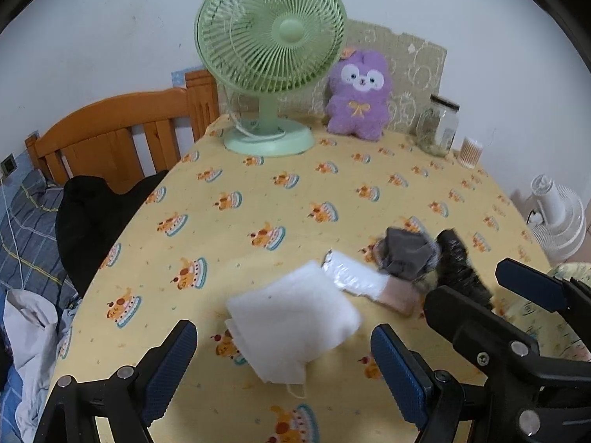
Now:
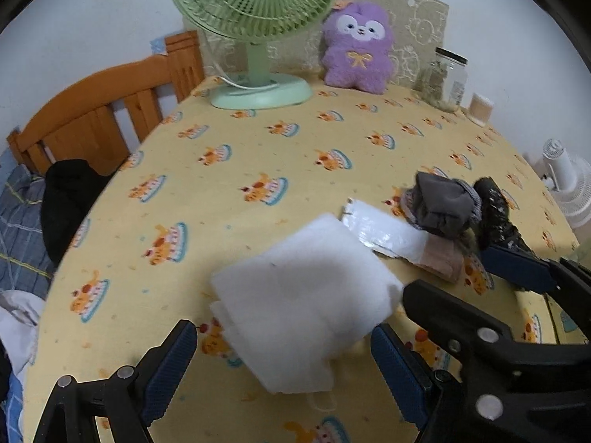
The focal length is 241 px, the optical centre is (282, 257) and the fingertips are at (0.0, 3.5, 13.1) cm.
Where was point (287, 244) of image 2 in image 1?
[281, 282]
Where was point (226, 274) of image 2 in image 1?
[237, 300]
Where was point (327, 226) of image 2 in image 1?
[310, 271]
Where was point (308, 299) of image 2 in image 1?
[292, 321]
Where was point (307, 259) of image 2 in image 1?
[293, 294]
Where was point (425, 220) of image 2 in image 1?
[389, 267]
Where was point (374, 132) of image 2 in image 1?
[363, 184]
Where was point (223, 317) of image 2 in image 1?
[233, 330]
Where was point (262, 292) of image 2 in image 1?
[262, 314]
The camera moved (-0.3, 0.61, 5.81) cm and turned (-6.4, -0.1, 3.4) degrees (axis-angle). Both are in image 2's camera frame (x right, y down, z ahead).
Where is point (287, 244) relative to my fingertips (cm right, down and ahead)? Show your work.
In image 1: (281, 282)
Lens distortion: too large to triangulate
Depth ~ 13.3 cm
Right of the camera = (x - centre x) * depth / focal length = (287 - 282) * 13.3 / 241 = 0.3 cm
Down from the camera = (y - centre y) * depth / focal length = (244 - 257) * 13.3 / 241 = -0.7 cm
From the fingertips = (right, down, depth) - fingertips = (0.3, -0.7, 13.3) - (0.0, 3.5, 13.1) = (0.3, -4.2, 0.2) cm
Would closing now pinch that exact spot? no
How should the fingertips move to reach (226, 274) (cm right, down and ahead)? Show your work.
In image 1: (237, 300)
Lens distortion: too large to triangulate
Depth ~ 12.1 cm
Right of the camera = (x - centre x) * depth / focal length = (226 - 282) * 12.1 / 241 = -2.8 cm
Down from the camera = (y - centre y) * depth / focal length = (274 - 257) * 12.1 / 241 = 0.9 cm
From the fingertips = (right, down, depth) - fingertips = (-2.8, 0.9, 12.1) - (0.0, 3.5, 13.1) = (-2.8, -2.6, -1.0) cm
Would closing now pinch that exact spot? no
